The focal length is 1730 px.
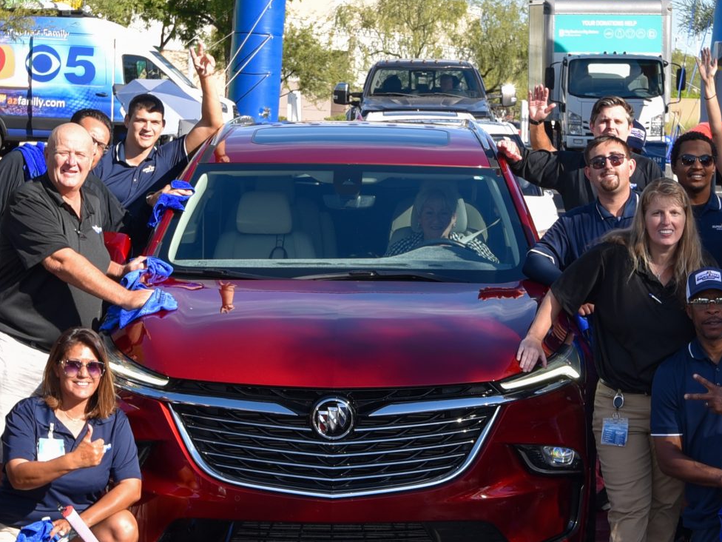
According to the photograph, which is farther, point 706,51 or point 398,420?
point 706,51

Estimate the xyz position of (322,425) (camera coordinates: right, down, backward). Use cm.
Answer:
(-13, 52, -585)

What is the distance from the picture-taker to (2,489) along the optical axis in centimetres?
598

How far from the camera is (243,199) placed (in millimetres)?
7436

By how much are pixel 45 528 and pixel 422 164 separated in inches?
107

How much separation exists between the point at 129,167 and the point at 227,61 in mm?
21193

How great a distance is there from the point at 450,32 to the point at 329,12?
240 inches

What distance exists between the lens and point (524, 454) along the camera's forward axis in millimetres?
6046

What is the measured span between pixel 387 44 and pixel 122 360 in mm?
57319

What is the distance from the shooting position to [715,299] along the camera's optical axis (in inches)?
233

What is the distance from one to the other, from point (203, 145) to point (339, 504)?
2.88 meters

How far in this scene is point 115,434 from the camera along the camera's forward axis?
5818mm

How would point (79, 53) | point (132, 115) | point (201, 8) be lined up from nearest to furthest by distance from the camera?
point (132, 115) < point (79, 53) < point (201, 8)

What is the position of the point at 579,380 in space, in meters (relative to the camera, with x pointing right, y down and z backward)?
(0.79, 0.39, -6.29)

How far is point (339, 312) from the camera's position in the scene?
637 cm

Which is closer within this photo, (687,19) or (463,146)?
(463,146)

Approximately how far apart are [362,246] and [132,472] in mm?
1798

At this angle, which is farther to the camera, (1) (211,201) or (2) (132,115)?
(2) (132,115)

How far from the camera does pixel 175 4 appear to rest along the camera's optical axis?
50.0 m

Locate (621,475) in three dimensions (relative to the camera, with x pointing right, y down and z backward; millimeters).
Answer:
(925, 729, -6213)

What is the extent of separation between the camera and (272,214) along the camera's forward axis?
7356mm

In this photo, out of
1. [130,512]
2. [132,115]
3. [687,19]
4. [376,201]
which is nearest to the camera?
[130,512]

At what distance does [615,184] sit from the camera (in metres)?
7.12
